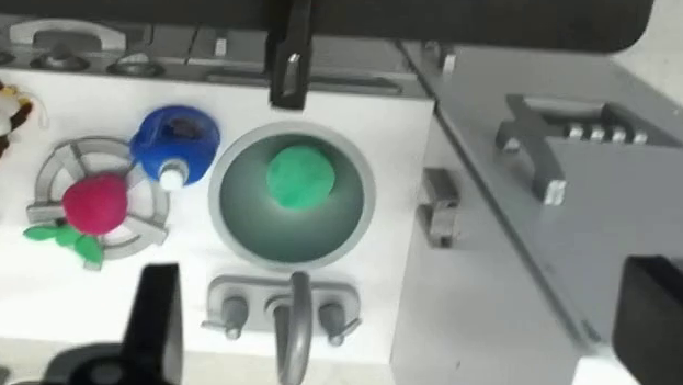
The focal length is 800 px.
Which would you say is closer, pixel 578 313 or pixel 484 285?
pixel 578 313

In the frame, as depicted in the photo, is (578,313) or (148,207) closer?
(578,313)

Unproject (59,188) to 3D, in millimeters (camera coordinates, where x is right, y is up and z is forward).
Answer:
(-275, 4, 764)

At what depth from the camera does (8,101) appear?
70.8 cm

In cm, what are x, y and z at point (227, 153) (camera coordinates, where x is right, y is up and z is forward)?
(-11.0, 3.8, 76.4)

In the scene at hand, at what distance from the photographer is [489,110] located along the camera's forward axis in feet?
2.633

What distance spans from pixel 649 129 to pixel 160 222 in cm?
47.5

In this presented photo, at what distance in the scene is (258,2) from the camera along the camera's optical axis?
1.400ft

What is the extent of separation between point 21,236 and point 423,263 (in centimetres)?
40.5

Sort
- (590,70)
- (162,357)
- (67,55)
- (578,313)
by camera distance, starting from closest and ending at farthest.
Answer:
(162,357) → (578,313) → (67,55) → (590,70)

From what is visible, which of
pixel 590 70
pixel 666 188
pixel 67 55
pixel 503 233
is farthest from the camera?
pixel 590 70

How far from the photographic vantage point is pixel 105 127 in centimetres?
74.7

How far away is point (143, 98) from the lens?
0.738 m

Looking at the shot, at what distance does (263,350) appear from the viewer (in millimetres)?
878

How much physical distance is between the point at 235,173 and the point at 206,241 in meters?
0.080

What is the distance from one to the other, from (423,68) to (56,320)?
19.01 inches

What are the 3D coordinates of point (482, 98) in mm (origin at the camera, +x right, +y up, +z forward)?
(141, 95, 837)

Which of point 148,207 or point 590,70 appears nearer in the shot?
point 148,207

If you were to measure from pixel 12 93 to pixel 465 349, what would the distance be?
45.6 centimetres

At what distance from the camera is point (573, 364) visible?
0.446m

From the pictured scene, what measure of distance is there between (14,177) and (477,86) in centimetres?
48.5

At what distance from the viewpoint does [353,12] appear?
435 mm

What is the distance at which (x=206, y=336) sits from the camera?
856mm
